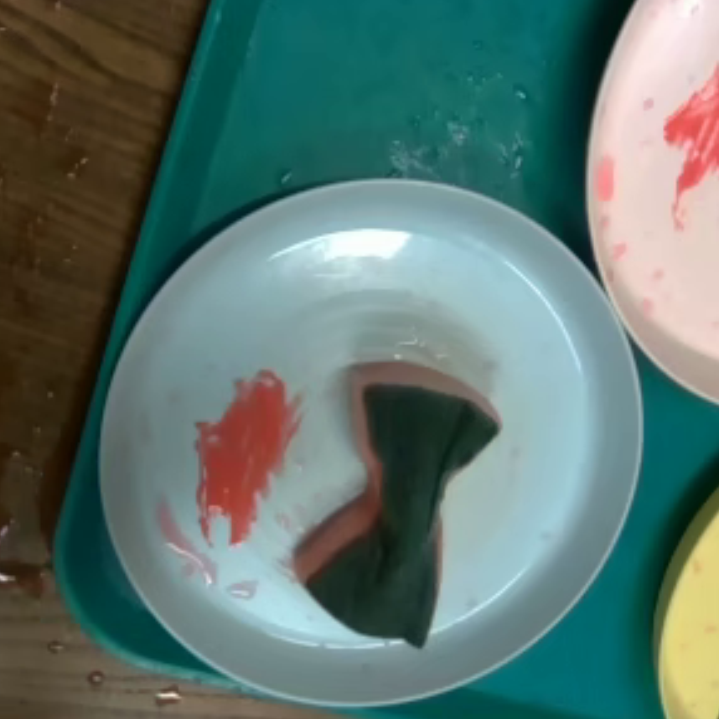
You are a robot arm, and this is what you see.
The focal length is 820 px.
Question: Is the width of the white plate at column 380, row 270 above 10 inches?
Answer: no

